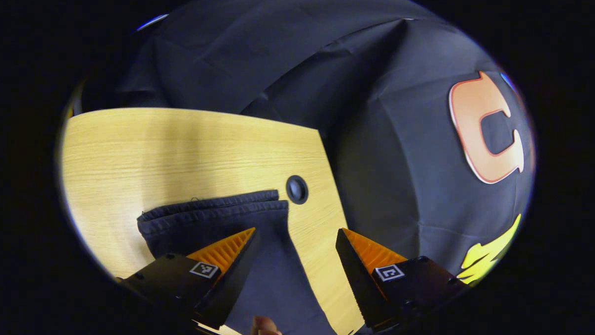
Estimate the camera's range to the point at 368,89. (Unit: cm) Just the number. 30.4
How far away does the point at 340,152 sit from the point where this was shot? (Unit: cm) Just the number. 37.4
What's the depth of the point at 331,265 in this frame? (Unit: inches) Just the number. 10.4
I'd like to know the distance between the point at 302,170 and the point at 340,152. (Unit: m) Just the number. 0.128
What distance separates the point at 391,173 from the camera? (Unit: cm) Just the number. 28.8
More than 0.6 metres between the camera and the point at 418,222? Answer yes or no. No
